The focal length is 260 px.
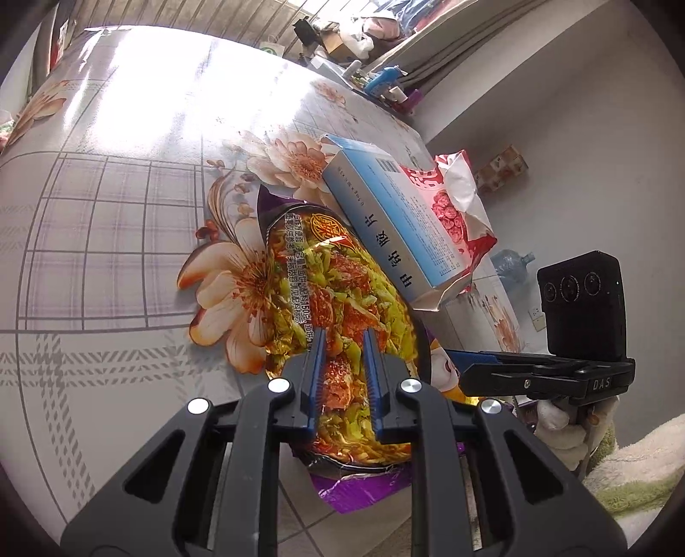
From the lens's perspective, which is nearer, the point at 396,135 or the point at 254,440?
the point at 254,440

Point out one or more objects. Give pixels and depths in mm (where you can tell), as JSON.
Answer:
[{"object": "water jug", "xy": [511, 265]}, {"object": "flowered tablecloth", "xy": [128, 214], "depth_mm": 102}, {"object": "torn red bag", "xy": [458, 201]}]

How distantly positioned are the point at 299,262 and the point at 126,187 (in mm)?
111

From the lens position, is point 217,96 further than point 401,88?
No

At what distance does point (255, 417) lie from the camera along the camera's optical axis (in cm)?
6.3

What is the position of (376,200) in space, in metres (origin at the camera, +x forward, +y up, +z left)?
(0.196, 0.055, -0.024)

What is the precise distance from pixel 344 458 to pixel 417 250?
14.6cm

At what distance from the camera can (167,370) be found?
98 mm

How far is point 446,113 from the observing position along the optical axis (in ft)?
4.12

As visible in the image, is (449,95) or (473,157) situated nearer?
(449,95)

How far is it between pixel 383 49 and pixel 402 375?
1.87 meters

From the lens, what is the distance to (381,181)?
210 mm

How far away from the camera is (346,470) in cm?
9.2

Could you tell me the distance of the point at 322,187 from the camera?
20.6 cm

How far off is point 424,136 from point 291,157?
4.843 ft

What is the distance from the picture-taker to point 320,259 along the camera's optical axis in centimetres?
13.9

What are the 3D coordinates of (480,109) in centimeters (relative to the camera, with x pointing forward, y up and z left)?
(118.0, 96.0, -79.8)

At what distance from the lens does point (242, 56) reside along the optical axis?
0.26 m
